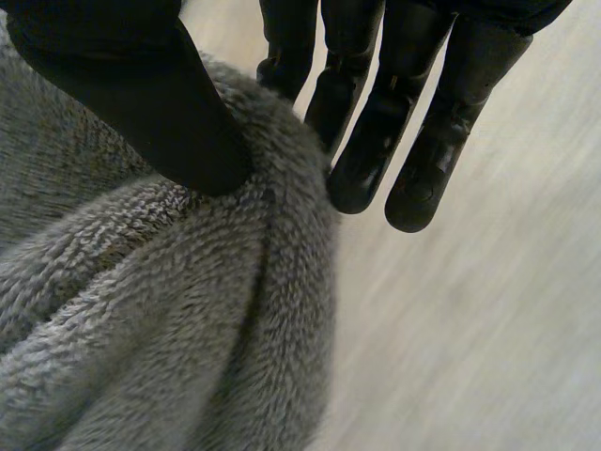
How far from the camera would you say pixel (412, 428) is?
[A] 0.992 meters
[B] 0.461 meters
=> B
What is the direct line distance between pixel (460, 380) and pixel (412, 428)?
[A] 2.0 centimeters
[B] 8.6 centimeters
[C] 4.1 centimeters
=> B
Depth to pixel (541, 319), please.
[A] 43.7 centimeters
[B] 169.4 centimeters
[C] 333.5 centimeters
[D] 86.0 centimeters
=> A
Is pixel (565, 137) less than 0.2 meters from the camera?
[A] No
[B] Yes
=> A
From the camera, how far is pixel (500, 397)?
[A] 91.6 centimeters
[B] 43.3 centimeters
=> B
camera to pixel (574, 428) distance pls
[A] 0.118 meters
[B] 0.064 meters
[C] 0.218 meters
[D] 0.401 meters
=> D
